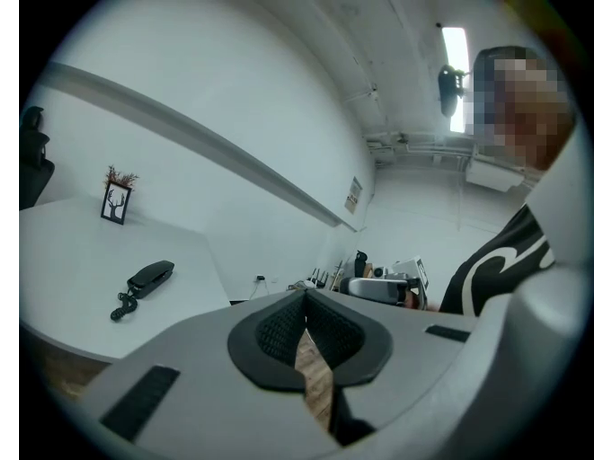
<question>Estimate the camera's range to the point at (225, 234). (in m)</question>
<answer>1.03 m</answer>
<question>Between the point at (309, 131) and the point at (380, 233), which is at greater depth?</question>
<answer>The point at (380, 233)</answer>
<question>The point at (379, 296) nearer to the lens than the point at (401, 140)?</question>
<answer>Yep</answer>
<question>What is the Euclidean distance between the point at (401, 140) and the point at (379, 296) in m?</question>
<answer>2.30 m</answer>
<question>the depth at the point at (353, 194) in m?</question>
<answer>2.03 m</answer>
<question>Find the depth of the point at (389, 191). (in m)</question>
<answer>2.29 m</answer>
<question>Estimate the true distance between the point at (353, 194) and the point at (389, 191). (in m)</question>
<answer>0.89 m</answer>
